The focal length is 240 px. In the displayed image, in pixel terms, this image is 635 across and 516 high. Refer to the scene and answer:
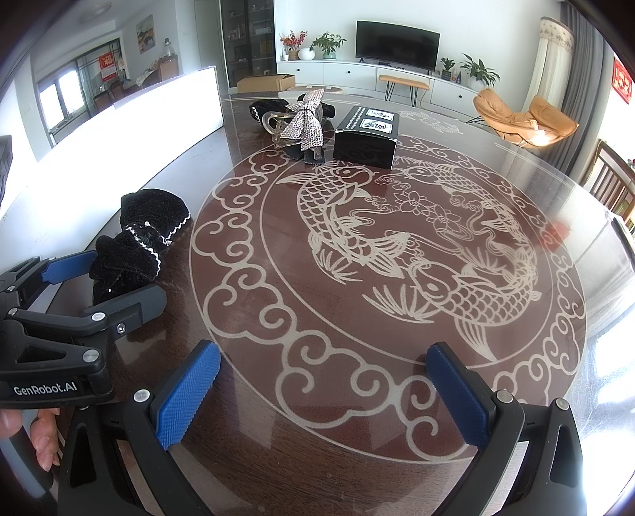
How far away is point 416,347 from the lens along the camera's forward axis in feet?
0.381

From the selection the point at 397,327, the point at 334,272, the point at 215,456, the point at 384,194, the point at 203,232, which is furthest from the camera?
the point at 384,194

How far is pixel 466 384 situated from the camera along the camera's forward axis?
0.070m

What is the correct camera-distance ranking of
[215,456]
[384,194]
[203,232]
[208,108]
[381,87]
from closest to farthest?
[215,456] → [203,232] → [384,194] → [208,108] → [381,87]

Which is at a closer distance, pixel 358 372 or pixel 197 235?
pixel 358 372

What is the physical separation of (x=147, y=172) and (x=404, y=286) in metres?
0.288

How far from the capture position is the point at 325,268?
14.6 centimetres

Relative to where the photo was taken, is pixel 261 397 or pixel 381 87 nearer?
pixel 261 397

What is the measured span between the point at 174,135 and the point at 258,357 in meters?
0.282

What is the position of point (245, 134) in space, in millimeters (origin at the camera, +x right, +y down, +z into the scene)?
(-101, -183, 274)

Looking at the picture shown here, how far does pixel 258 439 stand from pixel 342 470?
4.1 cm

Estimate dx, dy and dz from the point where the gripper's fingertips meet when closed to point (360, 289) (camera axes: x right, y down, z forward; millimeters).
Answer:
(21, -27, 8)

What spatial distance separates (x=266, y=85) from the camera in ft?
6.951

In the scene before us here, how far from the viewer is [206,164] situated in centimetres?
22.9

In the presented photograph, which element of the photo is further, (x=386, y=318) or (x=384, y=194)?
(x=384, y=194)

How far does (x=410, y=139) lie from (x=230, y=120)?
0.281m

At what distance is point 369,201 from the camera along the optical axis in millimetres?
184

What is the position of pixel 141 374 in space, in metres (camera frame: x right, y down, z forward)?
(-0.102, 0.058, 0.102)

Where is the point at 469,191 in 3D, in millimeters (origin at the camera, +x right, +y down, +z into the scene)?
(149, -81, 203)

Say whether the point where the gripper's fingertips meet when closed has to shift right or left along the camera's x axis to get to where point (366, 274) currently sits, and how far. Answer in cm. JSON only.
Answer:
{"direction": "right", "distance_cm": 2.5}

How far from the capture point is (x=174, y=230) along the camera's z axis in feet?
0.512

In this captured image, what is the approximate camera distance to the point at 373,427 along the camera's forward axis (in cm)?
9.4

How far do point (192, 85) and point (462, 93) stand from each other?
8.721 feet

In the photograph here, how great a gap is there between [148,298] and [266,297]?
2.68 inches

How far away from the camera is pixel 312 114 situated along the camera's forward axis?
193 millimetres

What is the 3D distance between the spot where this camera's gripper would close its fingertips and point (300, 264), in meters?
0.047

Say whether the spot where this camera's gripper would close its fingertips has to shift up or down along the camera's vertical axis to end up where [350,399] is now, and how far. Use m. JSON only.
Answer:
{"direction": "down", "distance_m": 0.022}
